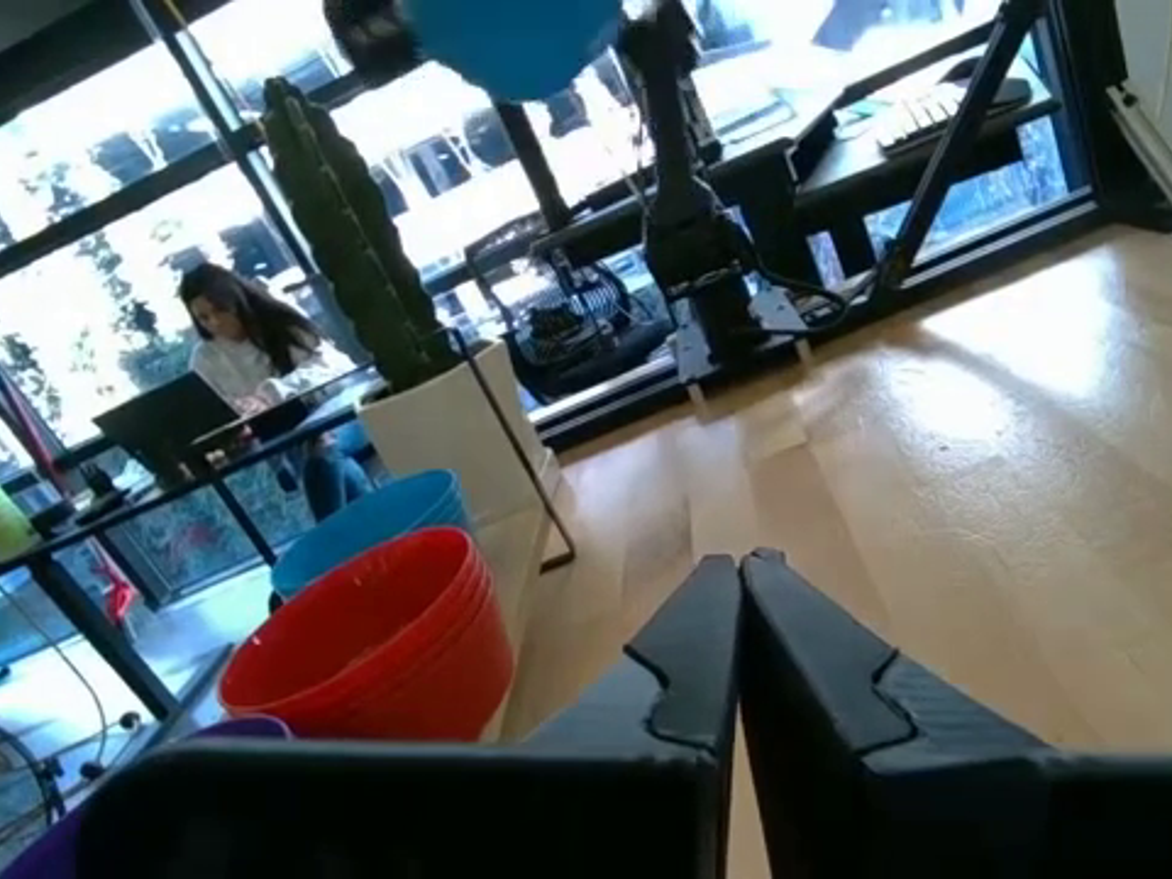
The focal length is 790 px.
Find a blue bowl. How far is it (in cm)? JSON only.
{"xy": [382, 516], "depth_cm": 51.3}
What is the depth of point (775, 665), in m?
0.078
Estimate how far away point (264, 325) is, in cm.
287.2
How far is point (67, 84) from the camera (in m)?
3.071
